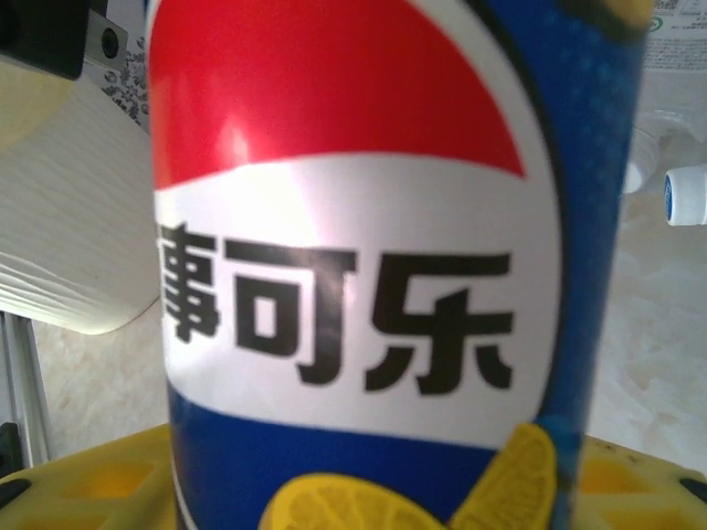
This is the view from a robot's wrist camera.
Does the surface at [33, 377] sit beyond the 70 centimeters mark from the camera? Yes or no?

No.

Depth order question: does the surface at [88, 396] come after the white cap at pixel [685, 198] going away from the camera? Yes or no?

Yes.

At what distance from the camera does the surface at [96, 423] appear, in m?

~0.403 meters.

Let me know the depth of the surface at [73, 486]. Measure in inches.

~2.5 inches.

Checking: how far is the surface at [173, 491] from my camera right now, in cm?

~6.2 centimeters.

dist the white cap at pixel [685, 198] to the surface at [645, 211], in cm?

~4.9 centimeters.

